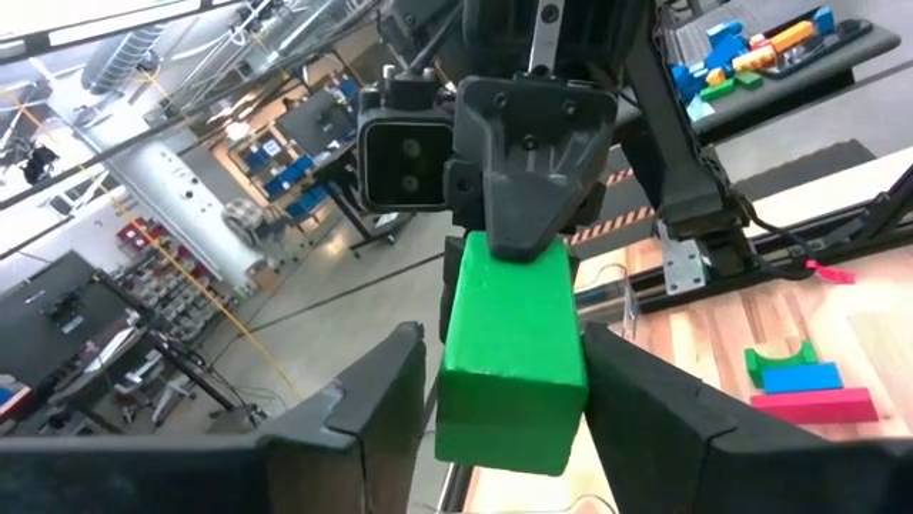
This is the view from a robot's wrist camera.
Grasp planning: width of the green block at (511, 379)? A rough figure will do. Tell me briefly.
Looks like 1 inch.
how long the green block at (511, 379) is? A rough figure will do. Answer in a sentence.
I make the green block at (511, 379) about 2 inches.
Is the green cube at (723, 87) nearer to the camera than the green block at (511, 379), or the other way round? Answer in a sentence.
It's the green block.
Could you estimate how far the blue block at (813, 377) is from the camera? A rough figure will do. Answer in a sentence.
That's 16 inches.
How far is the blue block at (813, 377) away from the green cube at (723, 87)? A rough figure will do. Answer in a sentence.
It's about 25 inches.
